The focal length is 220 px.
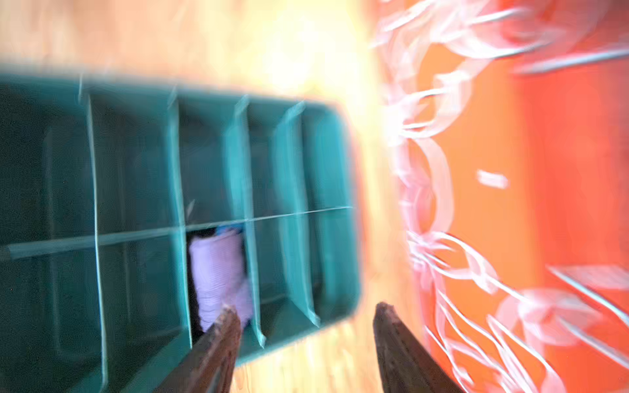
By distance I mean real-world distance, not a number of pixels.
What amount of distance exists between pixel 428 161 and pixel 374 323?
1.188 feet

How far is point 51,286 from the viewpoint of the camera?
210mm

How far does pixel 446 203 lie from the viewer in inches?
14.73

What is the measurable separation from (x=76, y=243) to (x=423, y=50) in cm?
52.1

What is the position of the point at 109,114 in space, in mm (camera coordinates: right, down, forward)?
(-195, -70, 217)

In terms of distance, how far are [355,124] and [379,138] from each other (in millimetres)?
57

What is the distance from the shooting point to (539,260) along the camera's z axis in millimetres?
283

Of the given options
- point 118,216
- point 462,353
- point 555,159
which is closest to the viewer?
point 118,216

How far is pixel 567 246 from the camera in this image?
0.259 metres

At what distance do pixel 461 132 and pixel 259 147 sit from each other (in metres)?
0.305

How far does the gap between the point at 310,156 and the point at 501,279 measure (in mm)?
329

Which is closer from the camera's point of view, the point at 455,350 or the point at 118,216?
the point at 118,216

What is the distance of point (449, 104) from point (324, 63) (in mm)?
209

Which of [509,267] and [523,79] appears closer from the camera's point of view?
[523,79]

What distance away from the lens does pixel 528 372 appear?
1.028ft

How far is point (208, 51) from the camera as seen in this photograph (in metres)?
0.292

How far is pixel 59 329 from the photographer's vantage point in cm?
21.0

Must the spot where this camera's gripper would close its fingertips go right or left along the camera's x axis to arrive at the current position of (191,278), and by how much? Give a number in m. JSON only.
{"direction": "left", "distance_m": 0.111}

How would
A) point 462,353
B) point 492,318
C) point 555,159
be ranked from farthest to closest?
point 462,353, point 492,318, point 555,159

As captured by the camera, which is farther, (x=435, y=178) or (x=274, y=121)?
(x=435, y=178)

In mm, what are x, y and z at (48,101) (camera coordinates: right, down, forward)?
(-211, -68, 179)

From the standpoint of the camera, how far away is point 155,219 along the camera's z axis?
0.823ft

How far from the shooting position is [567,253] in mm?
261

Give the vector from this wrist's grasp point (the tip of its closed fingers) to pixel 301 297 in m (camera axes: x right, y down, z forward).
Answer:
(-0.006, 0.070, 0.170)

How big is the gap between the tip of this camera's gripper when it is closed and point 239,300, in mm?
155

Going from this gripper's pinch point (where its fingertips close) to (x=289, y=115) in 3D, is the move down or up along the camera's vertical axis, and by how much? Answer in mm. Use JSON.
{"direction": "up", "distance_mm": 133}

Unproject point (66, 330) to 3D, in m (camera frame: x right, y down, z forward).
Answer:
(-0.233, 0.127, 0.212)
